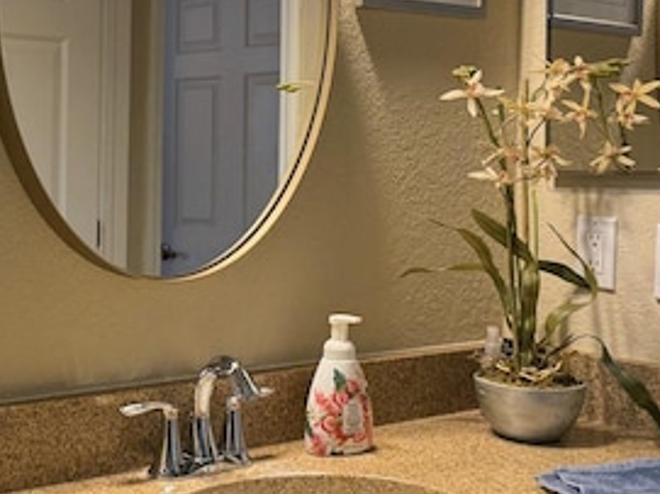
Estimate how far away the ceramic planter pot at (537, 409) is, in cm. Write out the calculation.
Endpoints: (475, 391), (585, 401)
Actual size ≈ 15.6 cm
Size in the image = √((585 − 475)² + (401 − 391)²) = 110 px
Focal length ≈ 1130 px
Depth = focal length × actual size ÷ size in the image = 1130 × 15.6 ÷ 110 = 160.3 cm
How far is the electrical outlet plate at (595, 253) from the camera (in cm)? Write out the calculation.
Endpoints: (604, 216), (602, 290)
Actual size ≈ 11.7 cm
Size in the image = √((604 − 602)² + (290 − 216)²) = 74 px
Depth = focal length × actual size ÷ size in the image = 1130 × 11.7 ÷ 74 = 178.7 cm
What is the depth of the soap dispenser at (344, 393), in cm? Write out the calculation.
Endpoints: (339, 313), (339, 455)
Actual size ≈ 19.2 cm
Size in the image = 455 − 313 = 142 px
Depth = focal length × actual size ÷ size in the image = 1130 × 19.2 ÷ 142 = 152.8 cm
